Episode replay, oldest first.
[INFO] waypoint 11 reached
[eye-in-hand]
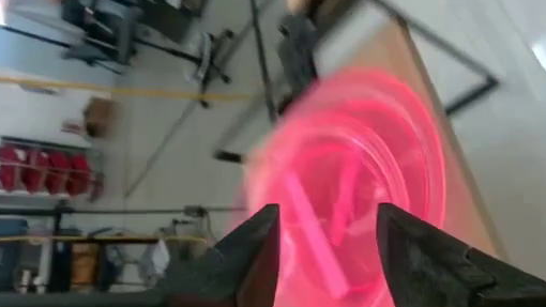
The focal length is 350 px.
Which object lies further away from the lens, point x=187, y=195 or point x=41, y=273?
point x=187, y=195
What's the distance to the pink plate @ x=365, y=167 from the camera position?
0.20 meters
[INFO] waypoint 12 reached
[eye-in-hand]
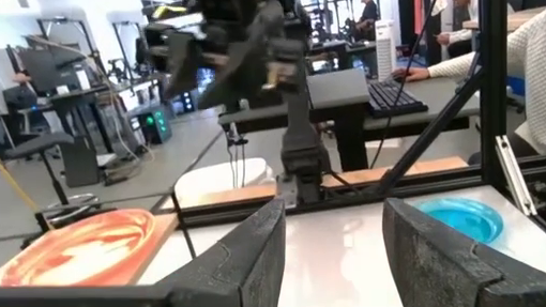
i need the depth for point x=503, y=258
0.06 meters
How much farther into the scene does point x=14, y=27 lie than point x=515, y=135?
3.41 meters
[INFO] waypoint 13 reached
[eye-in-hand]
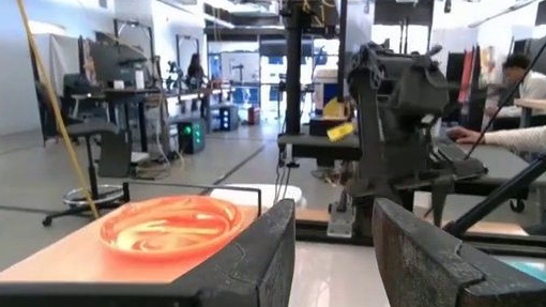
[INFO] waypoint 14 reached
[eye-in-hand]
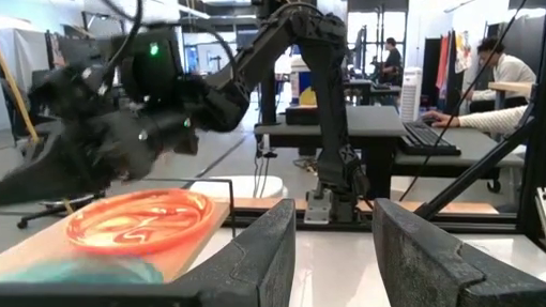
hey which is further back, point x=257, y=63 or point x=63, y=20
point x=63, y=20
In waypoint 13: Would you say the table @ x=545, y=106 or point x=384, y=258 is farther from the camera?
the table @ x=545, y=106
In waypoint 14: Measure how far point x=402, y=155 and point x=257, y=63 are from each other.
0.69 meters
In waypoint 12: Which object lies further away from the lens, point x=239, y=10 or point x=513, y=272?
point x=239, y=10
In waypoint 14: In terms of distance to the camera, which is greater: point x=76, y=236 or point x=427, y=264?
point x=76, y=236
